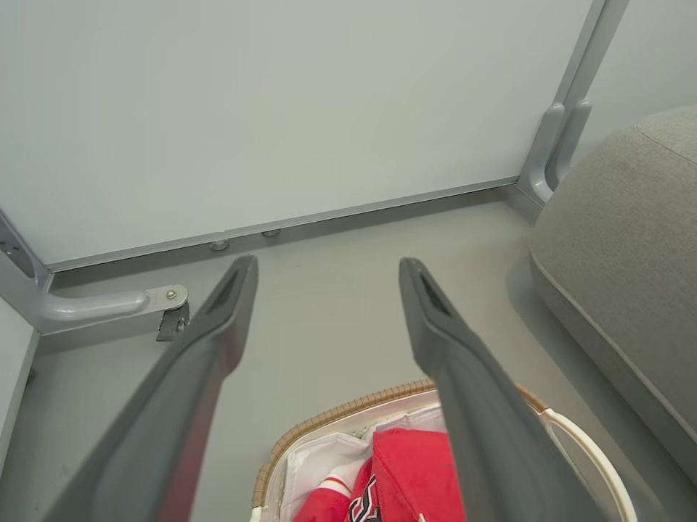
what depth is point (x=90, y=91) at ~401 millimetres
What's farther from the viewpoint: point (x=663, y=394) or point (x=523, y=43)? Point (x=523, y=43)
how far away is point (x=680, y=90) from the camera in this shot ~771 millimetres
